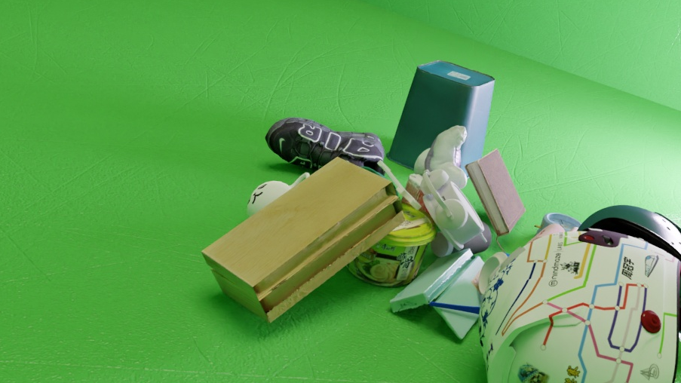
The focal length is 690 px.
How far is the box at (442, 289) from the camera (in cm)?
106.1
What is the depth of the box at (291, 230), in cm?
95.0
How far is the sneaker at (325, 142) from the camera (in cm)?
136.6
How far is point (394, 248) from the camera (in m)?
1.04
